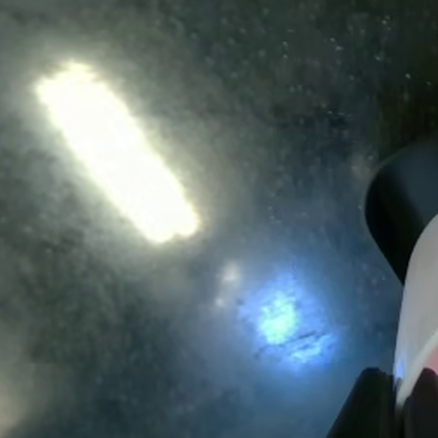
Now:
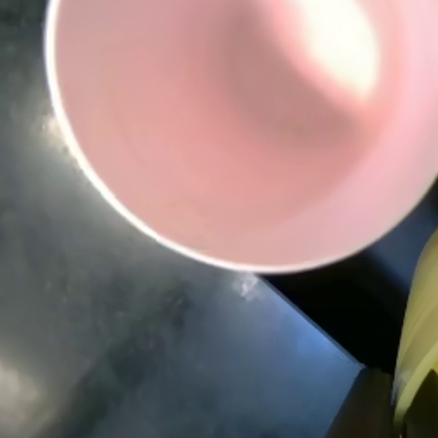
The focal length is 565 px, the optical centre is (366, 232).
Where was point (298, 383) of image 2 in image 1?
hidden
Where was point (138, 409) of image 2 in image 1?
[261, 431]
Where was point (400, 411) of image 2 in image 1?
on the gripper
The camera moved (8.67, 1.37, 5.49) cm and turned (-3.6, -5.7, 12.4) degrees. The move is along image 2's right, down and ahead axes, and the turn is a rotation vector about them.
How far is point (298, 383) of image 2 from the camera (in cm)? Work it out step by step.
In image 1: hidden, so can't triangulate
Depth by eye ≈ 22.5 cm
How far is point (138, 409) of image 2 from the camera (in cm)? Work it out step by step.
In image 1: (261, 431)
Lens distortion: small
With the camera's turn undone = (261, 431) rotated by (3.6, 5.7, -12.4) degrees = (359, 402)
Disparity in x = 359 − 138 = 221 px
Pixels from centre = 359 − 366 = -7 px
Depth = (focal length × move right − pixels from centre × move ahead) / disparity = (565 × 8.67 − (-7) × 5.49) / 221 = (4898.55 − (-38.43)) / 221 = 4936.98 / 221 = 22.3 cm
